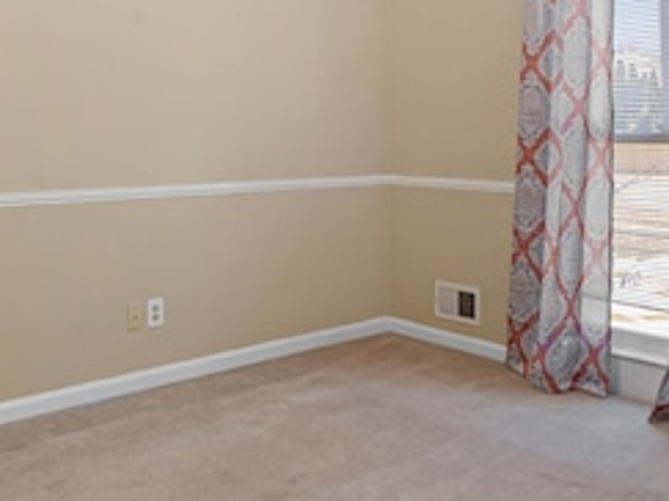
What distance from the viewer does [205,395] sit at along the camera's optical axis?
11.1 feet

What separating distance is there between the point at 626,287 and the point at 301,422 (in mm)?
1493

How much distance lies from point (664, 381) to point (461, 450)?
0.88m

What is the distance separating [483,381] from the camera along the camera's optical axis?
3.54 metres

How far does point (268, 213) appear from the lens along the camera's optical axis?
3.80 meters

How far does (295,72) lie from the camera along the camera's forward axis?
3.82m

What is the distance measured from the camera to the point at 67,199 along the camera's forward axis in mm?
3140

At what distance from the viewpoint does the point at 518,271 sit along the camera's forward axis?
3.60 m

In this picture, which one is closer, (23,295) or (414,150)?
(23,295)

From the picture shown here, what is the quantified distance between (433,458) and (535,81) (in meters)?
1.70

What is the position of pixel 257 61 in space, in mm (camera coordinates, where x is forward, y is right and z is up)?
(3658, -366, 916)

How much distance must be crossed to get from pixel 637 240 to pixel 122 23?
7.74 ft

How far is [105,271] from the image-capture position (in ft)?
10.8

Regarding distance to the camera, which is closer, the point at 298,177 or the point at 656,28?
the point at 656,28

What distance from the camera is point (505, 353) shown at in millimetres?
3776

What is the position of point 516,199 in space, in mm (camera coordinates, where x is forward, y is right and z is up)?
(3555, 837, 249)

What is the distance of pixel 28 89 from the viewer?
299 centimetres

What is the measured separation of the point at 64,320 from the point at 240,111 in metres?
1.22

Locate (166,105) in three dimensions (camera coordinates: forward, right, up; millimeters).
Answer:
(3377, -733, 647)

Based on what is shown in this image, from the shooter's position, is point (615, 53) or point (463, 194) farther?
point (463, 194)

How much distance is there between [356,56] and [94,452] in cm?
234
